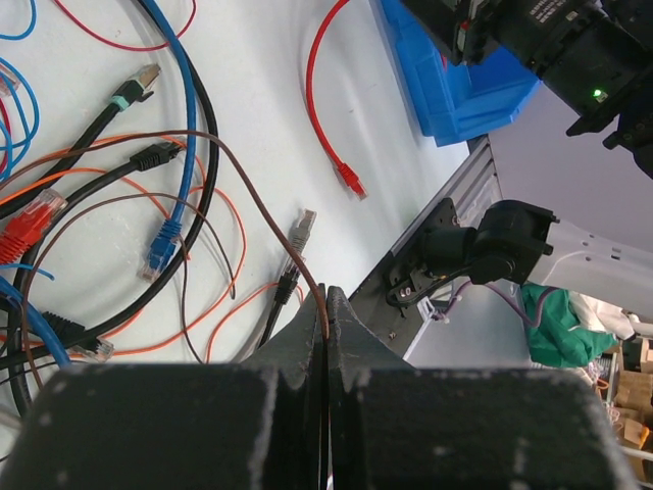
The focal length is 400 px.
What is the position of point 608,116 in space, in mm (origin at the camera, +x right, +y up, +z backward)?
(205, 97, -291)

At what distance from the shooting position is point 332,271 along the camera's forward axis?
40.5cm

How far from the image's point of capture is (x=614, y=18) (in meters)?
0.267

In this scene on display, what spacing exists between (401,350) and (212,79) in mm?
362

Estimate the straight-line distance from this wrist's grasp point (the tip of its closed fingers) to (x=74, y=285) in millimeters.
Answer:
172

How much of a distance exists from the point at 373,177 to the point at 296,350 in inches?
15.53

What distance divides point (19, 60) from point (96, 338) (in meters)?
0.161

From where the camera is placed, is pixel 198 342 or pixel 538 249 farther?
pixel 538 249

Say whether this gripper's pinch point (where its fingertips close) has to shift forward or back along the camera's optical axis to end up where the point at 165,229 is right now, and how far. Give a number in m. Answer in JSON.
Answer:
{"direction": "forward", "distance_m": 0.114}

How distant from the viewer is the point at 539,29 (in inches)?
11.53

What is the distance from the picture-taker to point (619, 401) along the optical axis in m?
3.611

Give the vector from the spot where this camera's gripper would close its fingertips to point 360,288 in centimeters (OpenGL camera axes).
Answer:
(3.5, -2.6, -28.8)

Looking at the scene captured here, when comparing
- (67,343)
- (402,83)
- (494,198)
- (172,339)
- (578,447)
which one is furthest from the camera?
(494,198)

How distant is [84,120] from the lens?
0.240 m

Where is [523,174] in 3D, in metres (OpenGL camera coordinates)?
(0.354, 0.135, -0.724)

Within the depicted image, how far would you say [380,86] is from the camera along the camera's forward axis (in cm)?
47.7

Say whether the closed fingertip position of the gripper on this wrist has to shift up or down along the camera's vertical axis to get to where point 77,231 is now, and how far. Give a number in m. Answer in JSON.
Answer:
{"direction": "up", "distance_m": 0.028}

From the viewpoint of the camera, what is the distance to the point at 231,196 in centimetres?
31.7

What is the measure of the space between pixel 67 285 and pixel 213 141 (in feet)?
0.448

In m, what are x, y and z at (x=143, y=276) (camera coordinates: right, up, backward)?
(-0.123, -0.019, -0.262)

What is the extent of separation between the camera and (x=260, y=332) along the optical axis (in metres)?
0.336

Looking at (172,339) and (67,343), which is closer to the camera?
(67,343)

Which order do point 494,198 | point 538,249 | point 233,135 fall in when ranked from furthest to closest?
point 494,198 → point 538,249 → point 233,135

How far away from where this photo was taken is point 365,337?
9.4cm

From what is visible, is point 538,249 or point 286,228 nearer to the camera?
point 286,228

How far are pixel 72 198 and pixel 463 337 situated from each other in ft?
1.839

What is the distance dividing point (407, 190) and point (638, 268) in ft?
0.846
